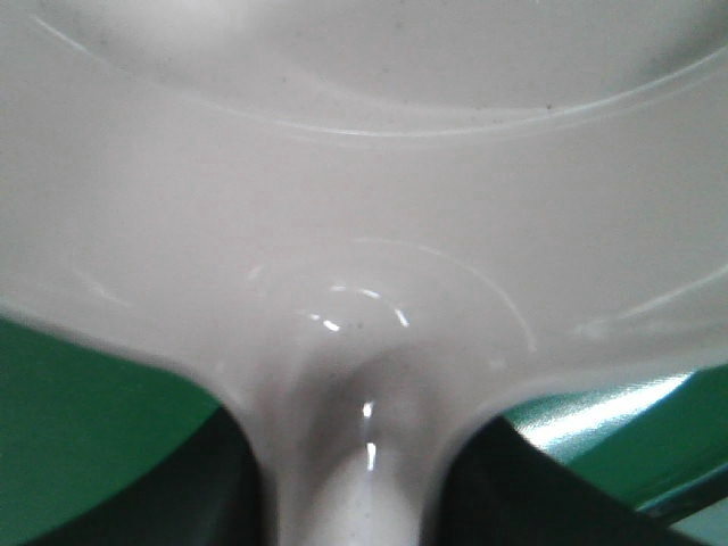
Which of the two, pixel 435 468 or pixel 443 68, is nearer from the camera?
pixel 435 468

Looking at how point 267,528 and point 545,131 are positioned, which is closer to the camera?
point 267,528

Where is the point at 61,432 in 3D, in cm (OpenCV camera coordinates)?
(-11.7, 7.6, 23.3)

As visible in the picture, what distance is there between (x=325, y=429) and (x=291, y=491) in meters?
0.01

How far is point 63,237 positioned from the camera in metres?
0.11

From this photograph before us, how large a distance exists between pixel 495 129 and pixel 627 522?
82mm

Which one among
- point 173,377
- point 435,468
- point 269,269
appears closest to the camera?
point 435,468

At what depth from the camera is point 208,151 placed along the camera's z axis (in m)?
0.12

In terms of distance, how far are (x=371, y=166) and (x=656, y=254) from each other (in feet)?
0.21

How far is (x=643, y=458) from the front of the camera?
0.680ft

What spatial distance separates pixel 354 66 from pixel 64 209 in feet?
0.22

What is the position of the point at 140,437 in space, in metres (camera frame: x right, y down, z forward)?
(-0.083, 0.076, 0.229)

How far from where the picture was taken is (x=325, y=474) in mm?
91

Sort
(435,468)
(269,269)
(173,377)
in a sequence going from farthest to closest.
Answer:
(173,377) → (269,269) → (435,468)

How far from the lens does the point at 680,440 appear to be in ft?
0.65

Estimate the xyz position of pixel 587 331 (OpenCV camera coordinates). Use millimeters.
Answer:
(49, 17, 114)

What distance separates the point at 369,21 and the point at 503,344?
2.81 inches

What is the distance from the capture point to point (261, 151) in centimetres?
12.5

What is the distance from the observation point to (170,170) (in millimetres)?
118

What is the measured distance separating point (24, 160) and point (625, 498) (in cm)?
23.8

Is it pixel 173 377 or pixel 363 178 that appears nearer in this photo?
pixel 363 178

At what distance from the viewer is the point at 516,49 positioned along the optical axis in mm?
127

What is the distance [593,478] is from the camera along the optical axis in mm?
215
